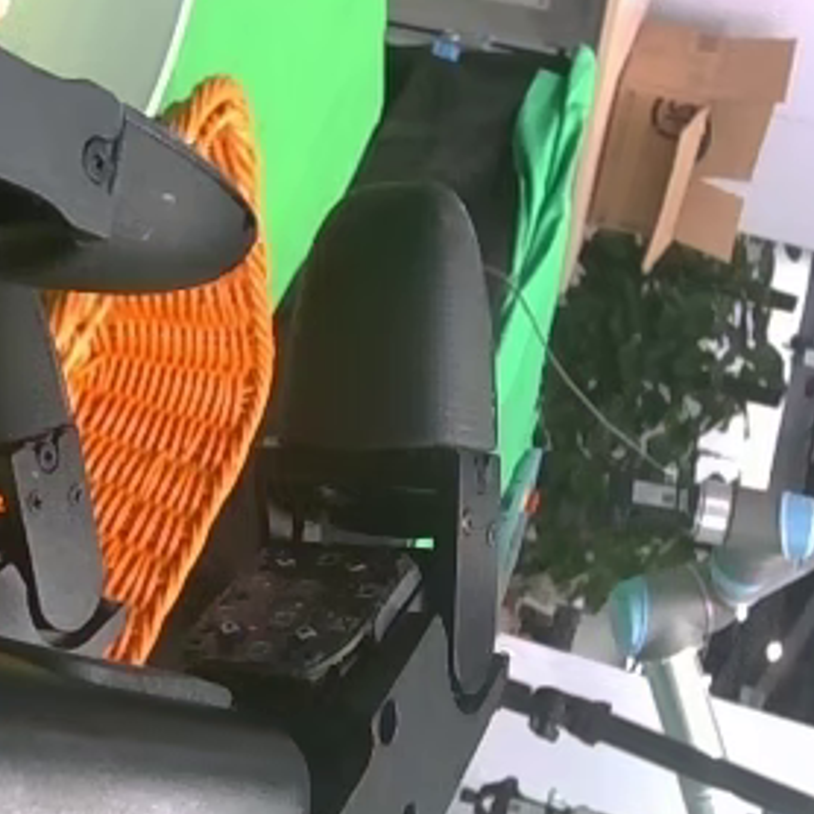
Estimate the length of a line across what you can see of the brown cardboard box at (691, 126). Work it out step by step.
Physical size ≈ 48.0 cm
Edges: (651, 265), (718, 35)
Size in the image = √((718 − 651)² + (265 − 35)²) = 240 px
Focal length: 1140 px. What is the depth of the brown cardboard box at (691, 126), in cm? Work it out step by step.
Depth = focal length × physical size ÷ size in the image = 1140 × 48.0 ÷ 240 = 228.0 cm
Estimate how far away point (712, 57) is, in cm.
227.8
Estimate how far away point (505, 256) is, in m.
1.166
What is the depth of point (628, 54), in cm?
228.5
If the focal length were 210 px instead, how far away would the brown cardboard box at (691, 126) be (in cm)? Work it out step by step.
Depth = focal length × physical size ÷ size in the image = 210 × 48.0 ÷ 240 = 42.0 cm
